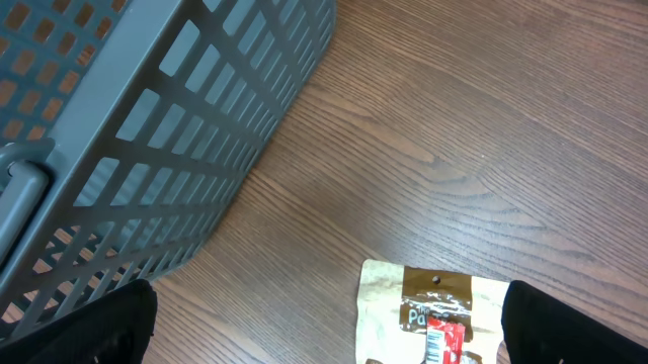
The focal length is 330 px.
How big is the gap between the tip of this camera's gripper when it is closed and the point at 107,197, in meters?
0.125

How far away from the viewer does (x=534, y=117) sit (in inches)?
14.05

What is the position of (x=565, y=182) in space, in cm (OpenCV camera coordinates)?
(25.5, 0.0, 34.7)

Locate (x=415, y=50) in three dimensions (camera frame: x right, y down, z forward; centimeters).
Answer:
(10.4, -15.4, 38.0)

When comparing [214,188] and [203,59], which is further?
[214,188]

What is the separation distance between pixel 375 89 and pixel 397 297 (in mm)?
232

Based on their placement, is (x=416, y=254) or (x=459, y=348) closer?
(x=459, y=348)

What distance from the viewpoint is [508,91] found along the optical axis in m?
0.363

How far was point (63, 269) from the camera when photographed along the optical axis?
0.525 feet

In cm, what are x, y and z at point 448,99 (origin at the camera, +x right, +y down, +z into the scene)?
(13.8, -9.4, 37.0)

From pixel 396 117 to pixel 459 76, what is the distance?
0.085m

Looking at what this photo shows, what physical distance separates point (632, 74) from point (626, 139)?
7.1cm

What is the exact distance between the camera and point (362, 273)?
0.360m

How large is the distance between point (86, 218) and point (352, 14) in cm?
35.6

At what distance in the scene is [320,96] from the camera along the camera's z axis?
1.272 feet

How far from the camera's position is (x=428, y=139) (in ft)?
1.208

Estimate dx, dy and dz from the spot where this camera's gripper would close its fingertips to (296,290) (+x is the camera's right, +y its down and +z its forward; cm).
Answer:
(-3.2, 8.8, 27.5)

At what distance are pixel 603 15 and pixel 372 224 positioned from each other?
34.3 centimetres

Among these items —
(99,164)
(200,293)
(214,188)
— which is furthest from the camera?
(200,293)

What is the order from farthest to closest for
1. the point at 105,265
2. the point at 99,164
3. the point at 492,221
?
the point at 492,221
the point at 105,265
the point at 99,164

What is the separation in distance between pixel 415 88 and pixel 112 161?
31.4 centimetres

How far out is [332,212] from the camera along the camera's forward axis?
373 mm

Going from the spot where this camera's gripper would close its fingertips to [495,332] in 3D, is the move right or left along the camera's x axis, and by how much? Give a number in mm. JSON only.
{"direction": "right", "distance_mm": 45}

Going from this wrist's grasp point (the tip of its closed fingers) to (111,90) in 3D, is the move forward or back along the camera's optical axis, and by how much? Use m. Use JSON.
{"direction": "forward", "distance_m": 0.032}

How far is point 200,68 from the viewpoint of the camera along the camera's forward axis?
17.4cm

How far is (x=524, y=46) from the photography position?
36.5 cm

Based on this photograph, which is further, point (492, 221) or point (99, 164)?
point (492, 221)
